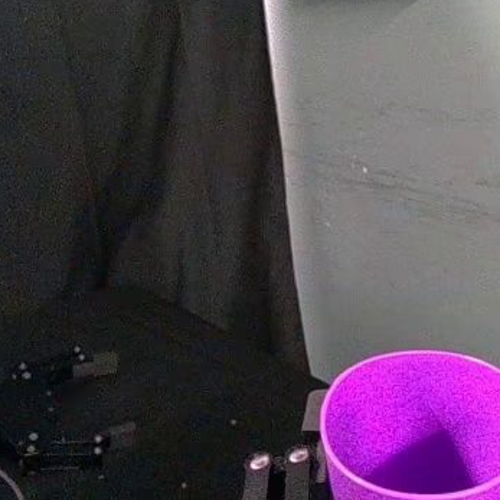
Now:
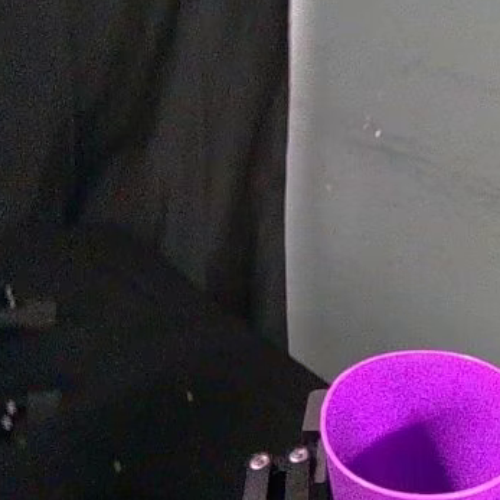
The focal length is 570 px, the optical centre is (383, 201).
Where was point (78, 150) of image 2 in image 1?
[99, 223]
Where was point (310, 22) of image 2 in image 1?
[291, 79]
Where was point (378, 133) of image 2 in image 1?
[365, 170]
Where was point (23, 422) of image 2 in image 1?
[109, 452]
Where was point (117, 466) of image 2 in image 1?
[184, 485]
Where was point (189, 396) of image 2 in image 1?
[233, 423]
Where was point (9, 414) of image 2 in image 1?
[98, 445]
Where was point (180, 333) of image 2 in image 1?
[215, 371]
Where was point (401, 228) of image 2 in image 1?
[398, 251]
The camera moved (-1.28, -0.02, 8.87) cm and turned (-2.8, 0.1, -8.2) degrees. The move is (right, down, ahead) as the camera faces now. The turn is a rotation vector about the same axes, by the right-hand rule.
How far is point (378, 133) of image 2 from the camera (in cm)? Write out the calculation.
Match in image 1: (365, 170)
Lens distortion: small
Corrected for the turn = (365, 170) rotated by (2.8, -0.1, 8.2) degrees = (371, 140)
Shift in x = 371 - 378 = -7 px, too small to triangulate
Estimated depth ≈ 85.4 cm
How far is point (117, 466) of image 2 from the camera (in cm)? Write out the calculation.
Match in image 1: (184, 485)
Lens distortion: small
Corrected for the turn = (184, 485) rotated by (2.8, -0.1, 8.2) degrees = (151, 421)
Shift in y = 421 - 466 = -45 px
Pixels from centre = 421 - 201 = 220 px
Depth = (focal length * move down - pixels from centre * move ahead) / shift = (570 * (-0.02) - 220 * 8.87) / (-45) = (-11.4 - 1951.4) / (-45) = -1962.8 / (-45) = 43.6 cm
